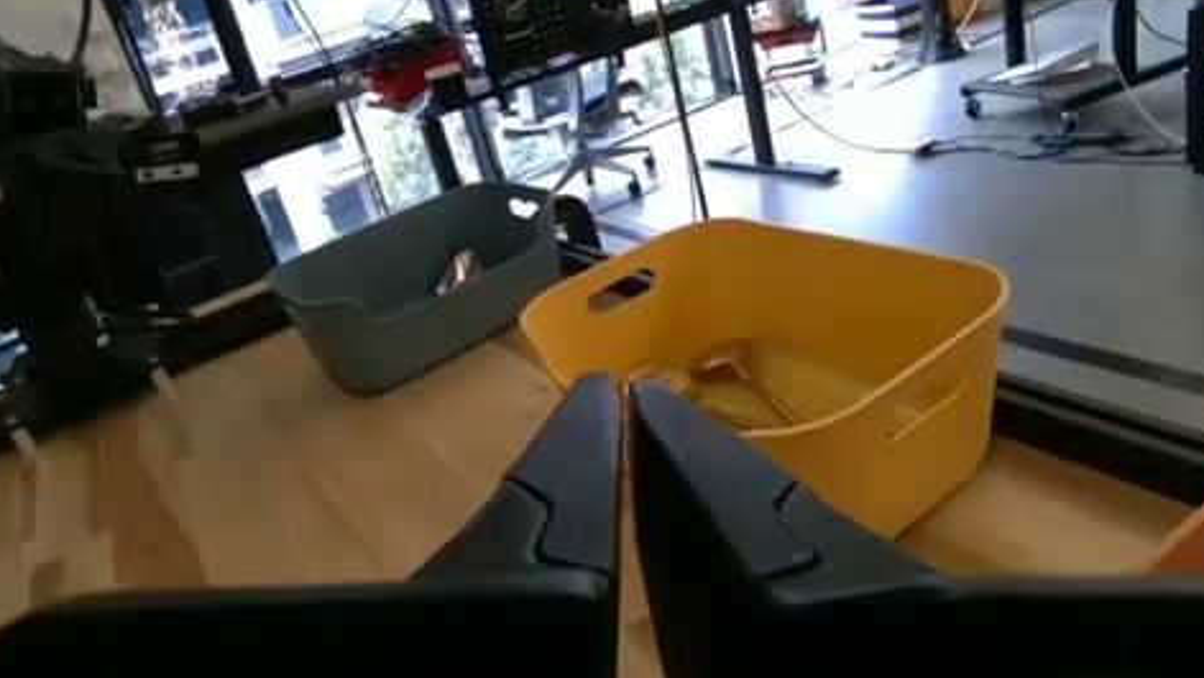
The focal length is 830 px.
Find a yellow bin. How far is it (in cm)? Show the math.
Location: (867, 318)
Endpoints: (523, 326), (991, 410)
Span in pixels = sqrt((991 - 523)^2 + (410 - 326)^2) = 475 px
Actual span ≈ 21.8 cm
Distance = focal length * actual span / span in pixels = 830 * 21.8 / 475 = 38.1 cm
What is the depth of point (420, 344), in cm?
56.4
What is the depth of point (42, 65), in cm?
54.5
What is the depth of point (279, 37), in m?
3.465
